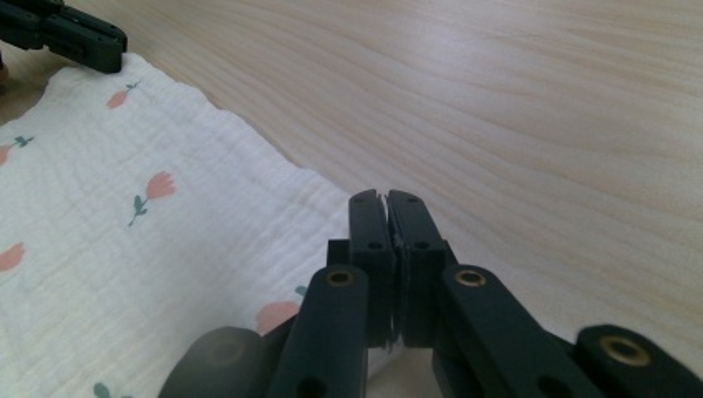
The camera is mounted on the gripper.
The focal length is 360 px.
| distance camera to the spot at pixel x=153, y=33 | 0.272m. |
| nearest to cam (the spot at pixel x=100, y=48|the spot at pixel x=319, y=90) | The spot at pixel x=319, y=90. |
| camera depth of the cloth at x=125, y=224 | 0.164m. |
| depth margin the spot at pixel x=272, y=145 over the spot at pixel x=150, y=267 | 0.035m. |
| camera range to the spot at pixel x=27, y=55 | 0.304m. |
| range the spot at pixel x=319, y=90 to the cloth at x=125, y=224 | 0.113m. |
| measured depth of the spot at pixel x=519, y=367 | 0.049m. |
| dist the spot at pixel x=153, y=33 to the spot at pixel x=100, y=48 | 0.053m. |
